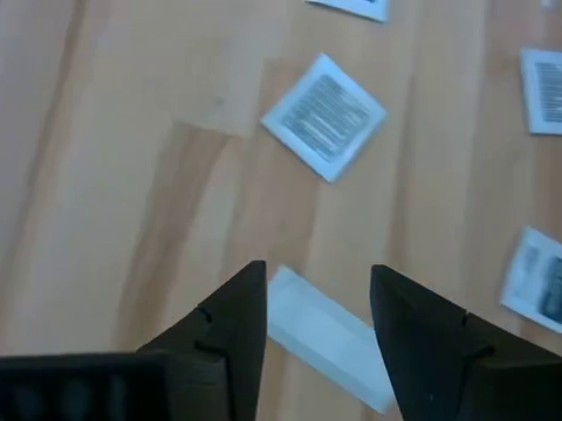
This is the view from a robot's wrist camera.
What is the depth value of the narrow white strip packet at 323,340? That's 19.8 centimetres.
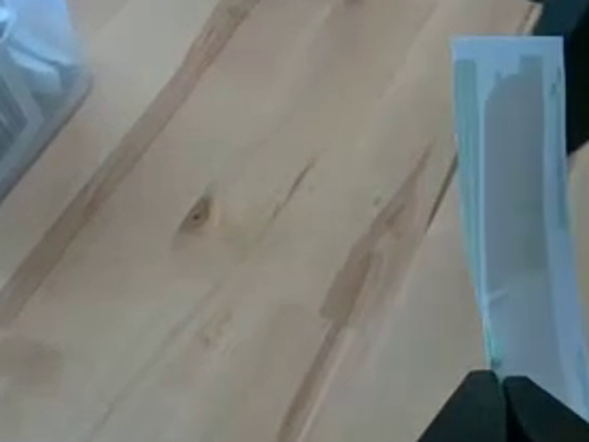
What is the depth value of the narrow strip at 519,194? That's 11.5 centimetres.
